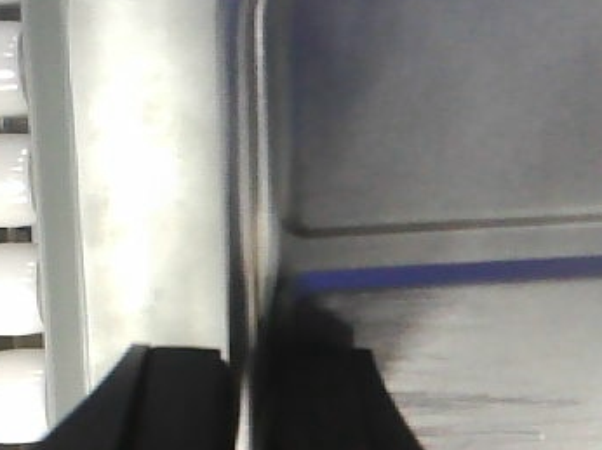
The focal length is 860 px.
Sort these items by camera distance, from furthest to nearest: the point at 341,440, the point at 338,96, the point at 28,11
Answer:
the point at 28,11
the point at 338,96
the point at 341,440

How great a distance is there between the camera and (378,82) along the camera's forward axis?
11.8cm

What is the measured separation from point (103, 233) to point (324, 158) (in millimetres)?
168

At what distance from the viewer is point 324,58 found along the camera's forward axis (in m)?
0.12

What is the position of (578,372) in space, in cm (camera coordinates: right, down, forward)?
(4.2, 2.3, 13.6)

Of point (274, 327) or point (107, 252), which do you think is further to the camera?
point (107, 252)

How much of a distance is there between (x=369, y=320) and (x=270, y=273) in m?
0.02

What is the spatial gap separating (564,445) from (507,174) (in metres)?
0.05

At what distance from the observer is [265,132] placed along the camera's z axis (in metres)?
0.11

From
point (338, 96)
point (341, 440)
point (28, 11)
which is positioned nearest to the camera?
point (341, 440)

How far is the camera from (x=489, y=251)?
0.13 m

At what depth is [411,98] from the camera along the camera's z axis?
0.12 m

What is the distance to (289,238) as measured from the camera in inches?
4.71

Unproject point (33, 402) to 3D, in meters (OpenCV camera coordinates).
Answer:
(-0.090, 0.060, 0.283)

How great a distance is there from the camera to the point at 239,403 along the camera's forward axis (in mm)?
107

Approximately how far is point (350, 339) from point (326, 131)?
0.03 metres

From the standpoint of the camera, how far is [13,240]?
278mm

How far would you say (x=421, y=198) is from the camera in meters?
0.12

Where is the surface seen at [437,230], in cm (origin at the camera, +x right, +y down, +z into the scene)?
(1.9, 0.1, 12.5)

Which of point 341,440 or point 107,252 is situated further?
point 107,252

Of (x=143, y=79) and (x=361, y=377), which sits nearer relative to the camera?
(x=361, y=377)

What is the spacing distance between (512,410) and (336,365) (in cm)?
4.3

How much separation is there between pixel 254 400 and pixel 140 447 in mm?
24
